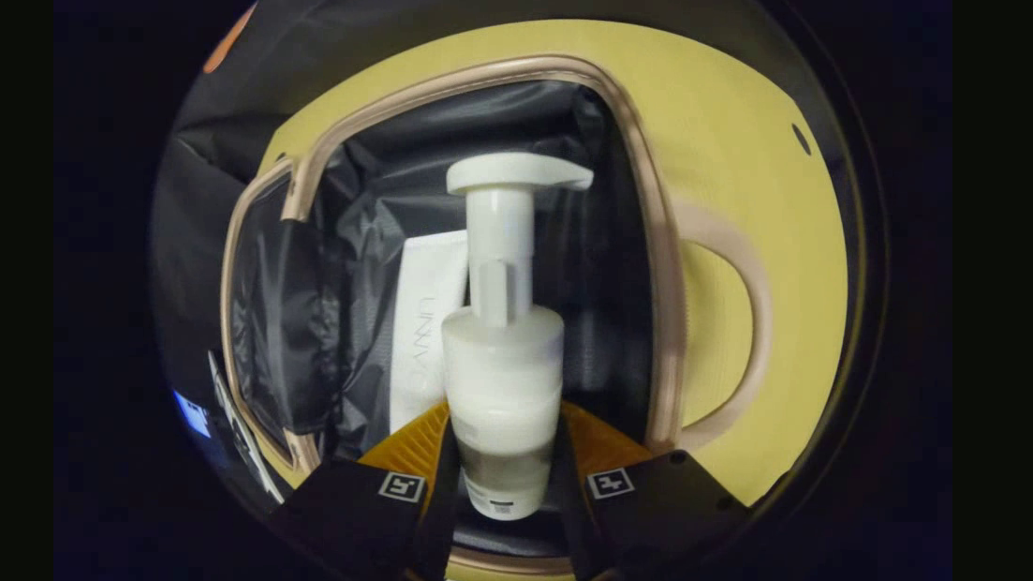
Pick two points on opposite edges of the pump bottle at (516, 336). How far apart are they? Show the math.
Real size ≈ 4.3 cm
Endpoints: (442, 326), (563, 343)
Size in the image = sqrt((563 - 442)^2 + (343 - 326)^2) = 122 px
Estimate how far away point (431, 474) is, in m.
0.075
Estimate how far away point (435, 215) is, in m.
0.230
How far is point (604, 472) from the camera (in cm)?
7.0
